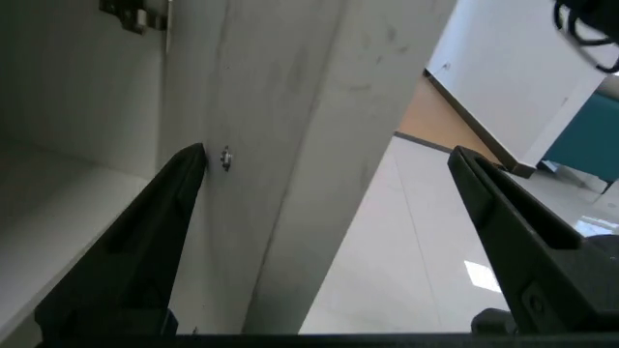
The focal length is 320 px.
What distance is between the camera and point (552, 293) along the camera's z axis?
7.4cm

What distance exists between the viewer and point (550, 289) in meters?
0.074

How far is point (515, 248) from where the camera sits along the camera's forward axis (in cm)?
8.7
